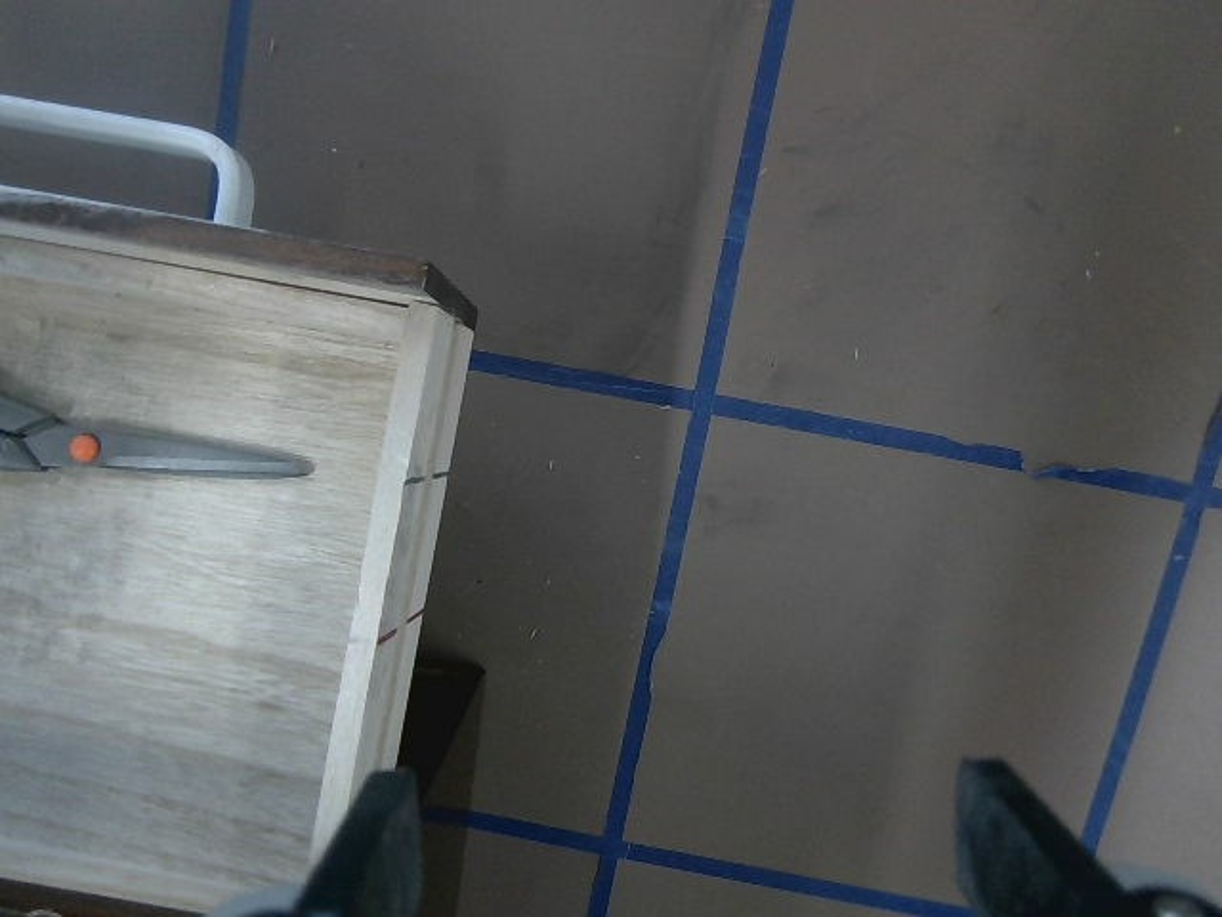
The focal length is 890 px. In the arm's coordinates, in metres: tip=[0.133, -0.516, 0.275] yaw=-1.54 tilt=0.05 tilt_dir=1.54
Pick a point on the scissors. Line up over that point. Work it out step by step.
Scissors: at (41, 440)
Where the gripper would land: (670, 522)
Gap right in the image: about -0.230 m
Gap up in the image: about 0.054 m
Image right, in the arm's axes = (cos(yaw), sin(yaw)) = (cos(-1.54), sin(-1.54)) = (0.031, -1.000)
Image up, in the arm's axes = (-sin(yaw), cos(yaw)) = (1.000, 0.031)
Move = gap right * image right + gap up * image up = -0.230 * (0.031, -1.000) + 0.054 * (1.000, 0.031) = (0.047, 0.232) m
Goal = tip + move = (0.133, -0.516) + (0.047, 0.232) = (0.180, -0.284) m
Length of the move = sqrt(0.047^2 + 0.232^2) = 0.237 m
Lined up before the move (within 0.02 m)? 0.237 >= 0.02, so no
